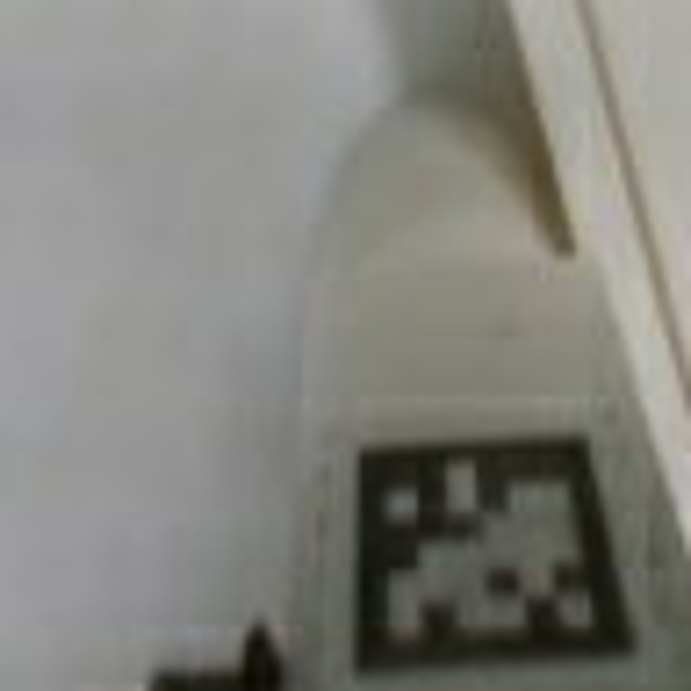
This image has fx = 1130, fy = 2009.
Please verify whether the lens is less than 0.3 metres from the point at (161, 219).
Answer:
yes
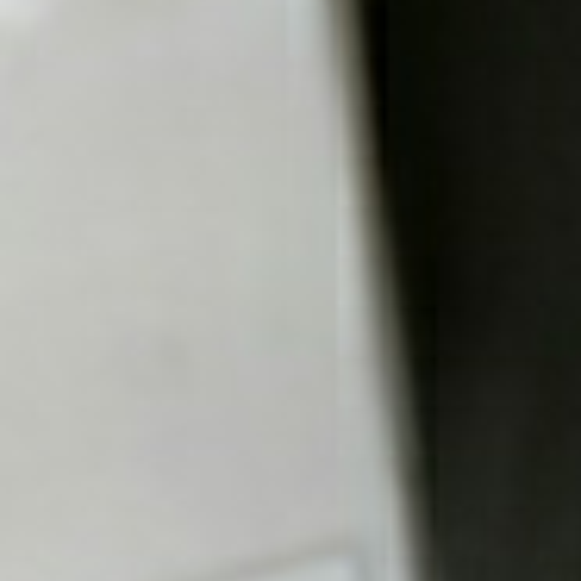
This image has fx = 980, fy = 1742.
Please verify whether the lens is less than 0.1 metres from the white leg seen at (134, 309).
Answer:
yes
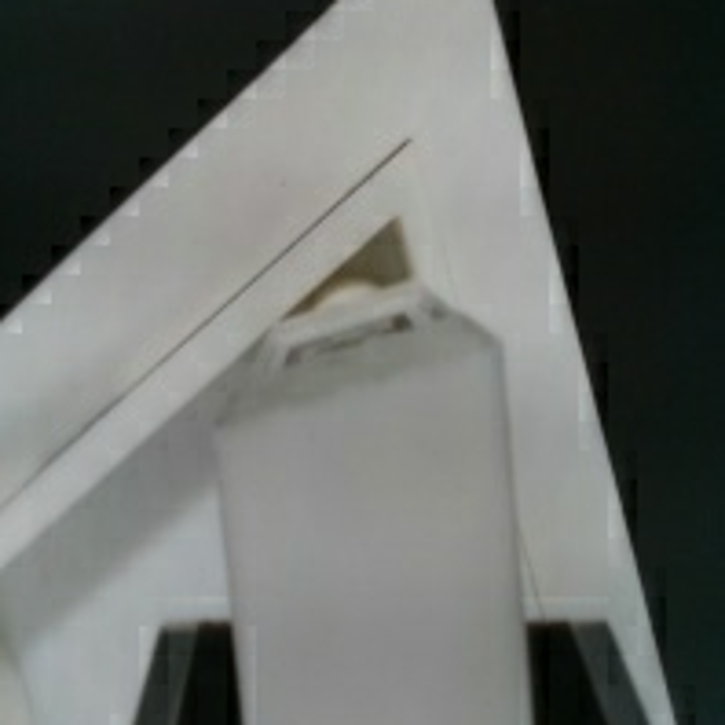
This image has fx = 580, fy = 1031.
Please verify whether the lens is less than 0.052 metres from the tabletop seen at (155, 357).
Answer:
no
